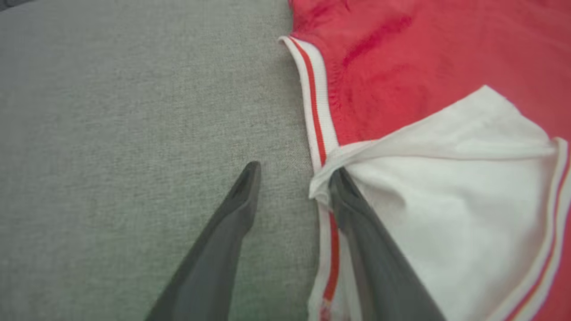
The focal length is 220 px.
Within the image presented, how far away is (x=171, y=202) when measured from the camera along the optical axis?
0.102 m

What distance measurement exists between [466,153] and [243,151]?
118 mm

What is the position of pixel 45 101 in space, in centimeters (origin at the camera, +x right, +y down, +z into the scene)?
(-15.1, -3.1, 12.8)

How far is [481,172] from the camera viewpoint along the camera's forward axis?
109 mm

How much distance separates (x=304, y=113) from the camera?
0.125 m

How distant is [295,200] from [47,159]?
13.5 cm

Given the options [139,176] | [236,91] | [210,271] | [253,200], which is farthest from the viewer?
[236,91]

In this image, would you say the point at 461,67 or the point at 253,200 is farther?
the point at 461,67

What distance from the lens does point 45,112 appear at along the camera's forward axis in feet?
0.410

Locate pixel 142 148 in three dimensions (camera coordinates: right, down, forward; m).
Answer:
(-0.076, -0.002, 0.114)

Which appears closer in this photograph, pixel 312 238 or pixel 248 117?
pixel 312 238

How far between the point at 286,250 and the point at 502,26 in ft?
0.744

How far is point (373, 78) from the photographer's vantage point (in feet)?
0.442

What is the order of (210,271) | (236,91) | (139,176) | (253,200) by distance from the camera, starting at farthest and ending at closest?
(236,91)
(139,176)
(253,200)
(210,271)

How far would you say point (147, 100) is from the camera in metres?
0.127

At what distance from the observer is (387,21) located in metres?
0.149

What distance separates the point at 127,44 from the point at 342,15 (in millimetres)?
153

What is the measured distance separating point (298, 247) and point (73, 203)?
0.364 ft

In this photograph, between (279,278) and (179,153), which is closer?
(279,278)

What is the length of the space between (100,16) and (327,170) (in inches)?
8.49

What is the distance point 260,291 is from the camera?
89mm

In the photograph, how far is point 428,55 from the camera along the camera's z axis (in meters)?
0.146

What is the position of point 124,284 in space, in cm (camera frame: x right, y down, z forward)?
(-6.9, 5.7, 8.9)
